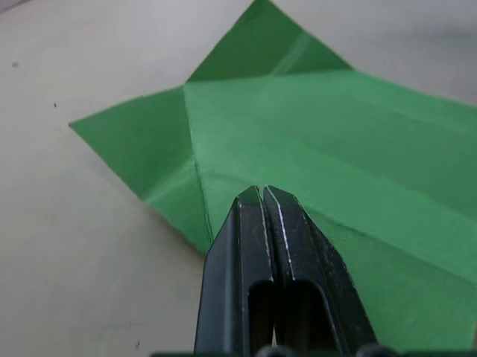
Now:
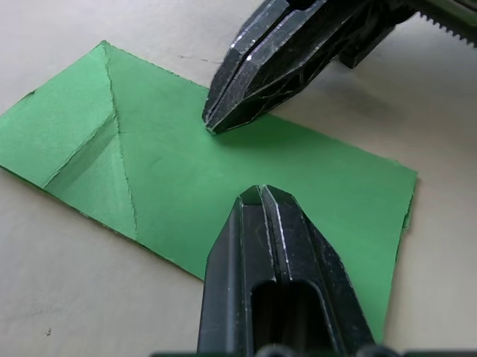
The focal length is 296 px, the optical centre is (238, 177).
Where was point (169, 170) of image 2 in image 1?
hidden
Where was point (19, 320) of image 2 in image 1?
[110, 331]
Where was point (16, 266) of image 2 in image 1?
[108, 284]
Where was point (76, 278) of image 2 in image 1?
[158, 299]
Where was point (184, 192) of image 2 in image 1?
hidden
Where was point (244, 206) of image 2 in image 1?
on the gripper
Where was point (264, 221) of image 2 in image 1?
on the gripper
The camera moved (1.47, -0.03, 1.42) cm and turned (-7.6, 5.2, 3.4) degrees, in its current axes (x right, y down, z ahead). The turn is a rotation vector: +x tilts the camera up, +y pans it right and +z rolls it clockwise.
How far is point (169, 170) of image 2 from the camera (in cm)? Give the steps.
Same point in image 1: hidden, so can't triangulate
Estimated depth ≈ 10.1 cm
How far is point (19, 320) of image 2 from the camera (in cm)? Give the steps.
Same point in image 1: (110, 331)
Lens distortion: small
Without the rotation = (110, 331) rotated by (7.6, -5.2, -3.4) degrees = (94, 297)
Shift in x = 94 - 19 = 75 px
Pixels from centre = 94 - 238 = -144 px
Depth = (focal length × move right - pixels from centre × move ahead) / shift = (296 × 1.47 - (-144) × 1.42) / 75 = (435.12 - (-204.48)) / 75 = 639.6 / 75 = 8.5 cm
